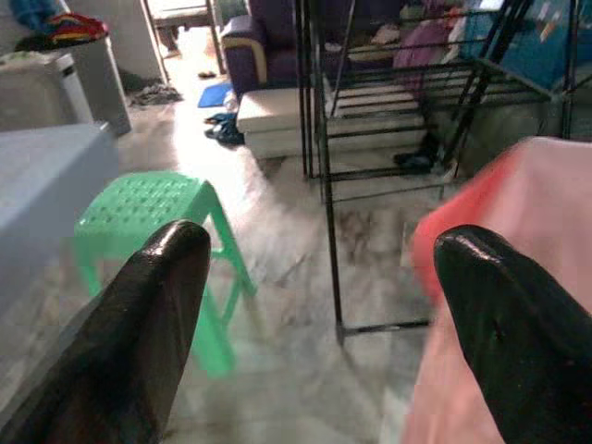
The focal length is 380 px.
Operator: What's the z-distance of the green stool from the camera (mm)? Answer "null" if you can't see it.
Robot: ~745 mm
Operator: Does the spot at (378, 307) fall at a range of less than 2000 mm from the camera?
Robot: yes
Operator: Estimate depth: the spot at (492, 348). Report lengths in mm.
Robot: ~76 mm
